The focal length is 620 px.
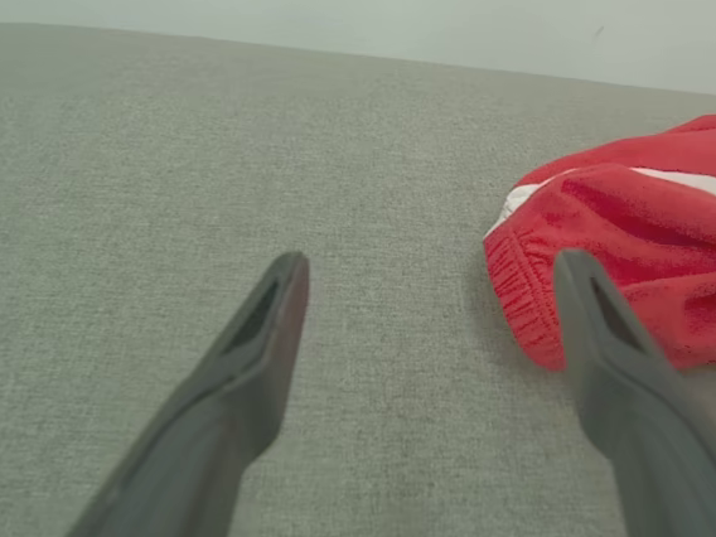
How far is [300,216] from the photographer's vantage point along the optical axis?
0.909 feet

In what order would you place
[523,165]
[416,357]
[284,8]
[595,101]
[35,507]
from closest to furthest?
[35,507] → [416,357] → [523,165] → [595,101] → [284,8]

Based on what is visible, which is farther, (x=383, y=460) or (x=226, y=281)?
(x=226, y=281)

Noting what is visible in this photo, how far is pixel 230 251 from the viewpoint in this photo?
259 millimetres

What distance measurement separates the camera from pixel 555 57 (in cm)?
63.3

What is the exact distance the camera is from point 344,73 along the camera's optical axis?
415mm

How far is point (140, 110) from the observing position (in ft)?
1.14

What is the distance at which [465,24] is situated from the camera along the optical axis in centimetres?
61.7

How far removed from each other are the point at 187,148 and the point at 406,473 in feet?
0.67

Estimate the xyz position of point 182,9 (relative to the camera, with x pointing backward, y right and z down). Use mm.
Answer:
(-614, -172, -256)

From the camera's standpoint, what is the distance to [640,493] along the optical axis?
7.0cm

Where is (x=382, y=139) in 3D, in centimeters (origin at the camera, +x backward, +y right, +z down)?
(-33.7, 1.4, -7.1)

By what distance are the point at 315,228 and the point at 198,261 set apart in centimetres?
5.1

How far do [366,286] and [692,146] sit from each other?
167 mm

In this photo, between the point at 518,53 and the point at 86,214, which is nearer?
the point at 86,214

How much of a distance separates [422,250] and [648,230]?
0.307 feet

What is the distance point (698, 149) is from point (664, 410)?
0.24 meters

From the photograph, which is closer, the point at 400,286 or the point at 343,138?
the point at 400,286

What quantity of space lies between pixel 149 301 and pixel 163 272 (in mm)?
16

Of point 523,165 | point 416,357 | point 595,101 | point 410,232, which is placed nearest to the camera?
point 416,357

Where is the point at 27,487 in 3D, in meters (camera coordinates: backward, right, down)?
(-0.186, -0.095, 0.063)

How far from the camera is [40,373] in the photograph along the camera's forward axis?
0.21 m

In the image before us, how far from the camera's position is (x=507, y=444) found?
201mm
